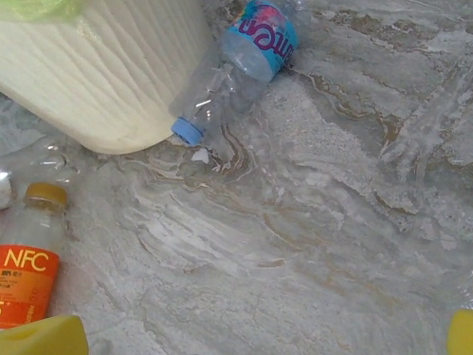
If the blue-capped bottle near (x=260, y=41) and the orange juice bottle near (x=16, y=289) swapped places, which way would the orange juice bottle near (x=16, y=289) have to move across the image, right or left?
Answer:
right
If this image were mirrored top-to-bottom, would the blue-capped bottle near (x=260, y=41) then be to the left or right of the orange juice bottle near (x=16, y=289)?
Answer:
right
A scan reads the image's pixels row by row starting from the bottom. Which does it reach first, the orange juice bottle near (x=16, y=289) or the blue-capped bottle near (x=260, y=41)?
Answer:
the orange juice bottle
